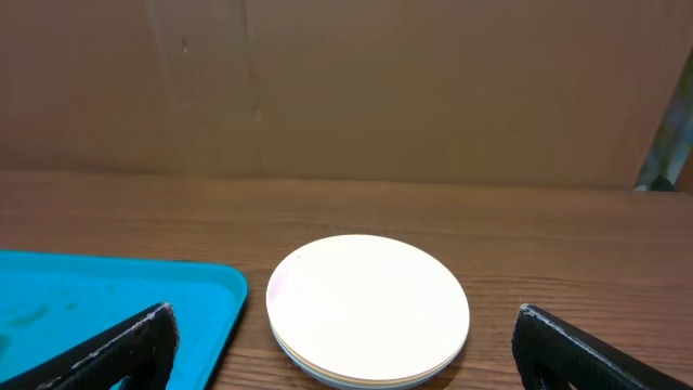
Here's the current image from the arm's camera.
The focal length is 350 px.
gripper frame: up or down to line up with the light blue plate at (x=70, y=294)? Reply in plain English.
For pointing at the light blue plate at (x=70, y=294), the required vertical shift in the tool frame is down.

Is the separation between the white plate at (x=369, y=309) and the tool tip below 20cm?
no

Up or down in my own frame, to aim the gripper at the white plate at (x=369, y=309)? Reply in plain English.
To aim directly at the white plate at (x=369, y=309), the end effector must shift, in its own frame, down.

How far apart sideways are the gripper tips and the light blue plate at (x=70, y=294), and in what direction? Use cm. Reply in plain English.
The TCP must translate sideways to align with the light blue plate at (x=70, y=294), by 28.3cm to the left.

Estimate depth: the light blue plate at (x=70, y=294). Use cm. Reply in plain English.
By my estimate, the light blue plate at (x=70, y=294) is 36.0cm from the camera.

